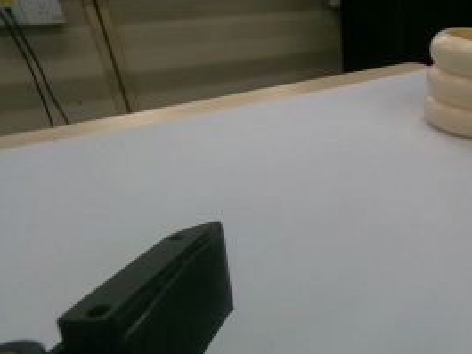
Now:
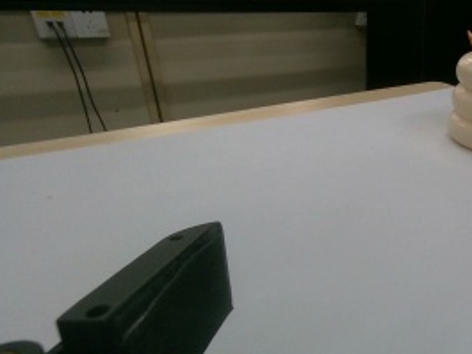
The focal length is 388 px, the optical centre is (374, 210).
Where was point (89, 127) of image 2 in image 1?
[50, 120]
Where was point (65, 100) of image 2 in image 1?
[20, 93]
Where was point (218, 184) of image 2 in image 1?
[176, 181]
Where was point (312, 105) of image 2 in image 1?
[282, 91]
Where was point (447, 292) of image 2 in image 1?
[425, 291]
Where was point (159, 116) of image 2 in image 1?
[126, 107]
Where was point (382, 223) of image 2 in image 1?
[354, 217]
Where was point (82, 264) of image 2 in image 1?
[17, 280]
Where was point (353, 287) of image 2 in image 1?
[323, 290]
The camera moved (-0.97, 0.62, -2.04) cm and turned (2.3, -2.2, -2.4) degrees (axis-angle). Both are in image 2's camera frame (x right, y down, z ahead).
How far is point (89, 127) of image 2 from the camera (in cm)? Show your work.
In image 1: (50, 120)
Lens distortion: small
Without the rotation = (50, 120) rotated by (-2.3, 2.2, 2.4) degrees = (81, 126)
Disparity in x = 81 - 89 = -8 px, too small to triangulate
Depth by eye ~ 128.2 cm
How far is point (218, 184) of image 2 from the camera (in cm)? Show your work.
In image 1: (176, 181)
Lens distortion: small
Without the rotation = (176, 181) rotated by (-2.3, 2.2, 2.4) degrees = (196, 189)
Disparity in x = 196 - 218 = -22 px
Pixels from centre = 196 - 374 = -178 px
Depth = (focal length * move right - pixels from centre * move ahead) / disparity = (388 * (-0.97) - (-178) * (-2.04)) / (-22) = (-376.36 - 363.12) / (-22) = -739.48 / (-22) = 33.6 cm
